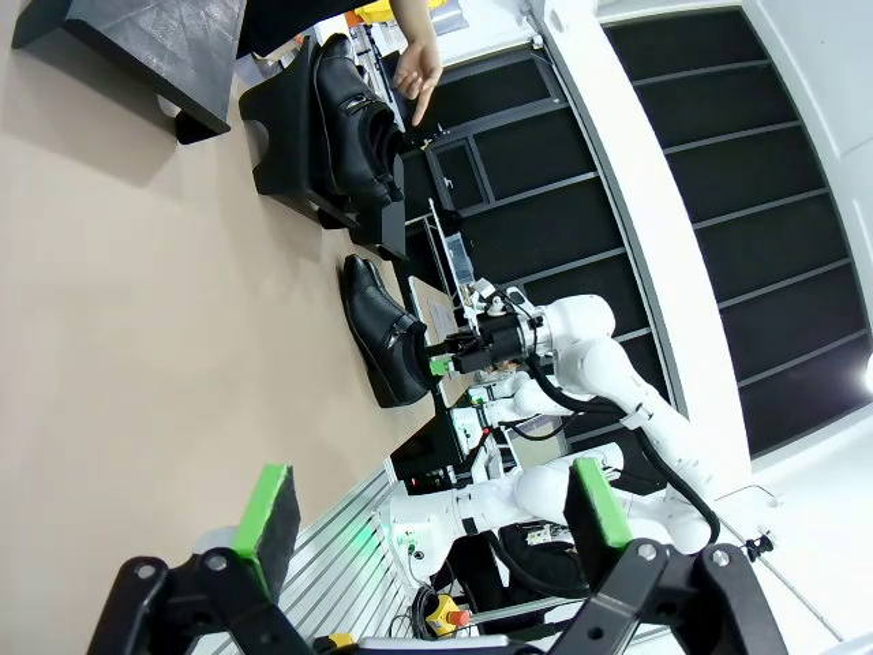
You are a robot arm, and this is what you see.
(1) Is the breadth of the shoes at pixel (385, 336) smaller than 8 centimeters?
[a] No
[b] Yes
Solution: a
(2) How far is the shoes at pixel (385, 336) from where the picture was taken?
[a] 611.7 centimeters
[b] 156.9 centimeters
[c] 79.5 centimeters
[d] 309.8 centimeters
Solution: c
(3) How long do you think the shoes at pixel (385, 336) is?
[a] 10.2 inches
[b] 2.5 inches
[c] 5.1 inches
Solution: a
